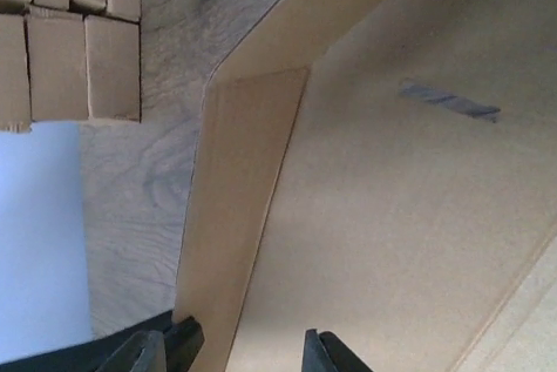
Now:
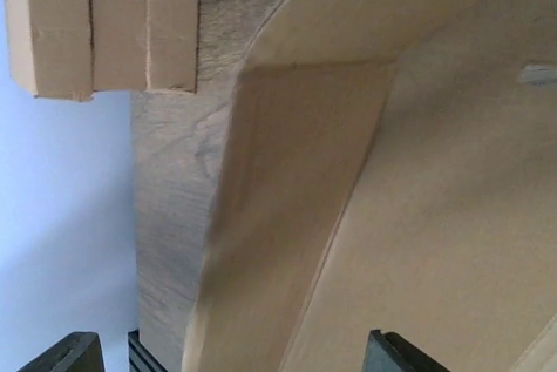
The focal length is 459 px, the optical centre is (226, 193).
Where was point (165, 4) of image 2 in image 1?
[105, 33]
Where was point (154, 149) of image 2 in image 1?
[102, 183]
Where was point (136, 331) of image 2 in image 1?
out of view
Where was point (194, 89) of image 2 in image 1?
[138, 118]
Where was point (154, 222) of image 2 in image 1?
[105, 259]
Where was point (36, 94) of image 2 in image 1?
out of view
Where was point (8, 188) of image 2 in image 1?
out of view
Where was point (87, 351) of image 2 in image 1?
on the gripper
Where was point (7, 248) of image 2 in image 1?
out of view
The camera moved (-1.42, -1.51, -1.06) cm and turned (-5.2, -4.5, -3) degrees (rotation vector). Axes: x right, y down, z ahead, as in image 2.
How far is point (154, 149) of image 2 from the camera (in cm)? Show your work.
In image 1: (102, 183)
Lens distortion: small
Without the rotation = (102, 183) rotated by (5.2, 4.5, 3) degrees = (141, 136)
Parallax in x = 141 − 154 = -13 px
Pixels from centre = 141 − 226 = -85 px
Depth = (focal length × move right − pixels from centre × move ahead) ÷ parallax = (459 × (-1.42) − (-85) × (-1.06)) ÷ (-13) = (-651.78 − 90.1) ÷ (-13) = -741.88 ÷ (-13) = 57.1 cm
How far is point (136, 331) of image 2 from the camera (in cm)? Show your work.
In image 1: out of view, so can't triangulate
Depth ≈ 73.2 cm
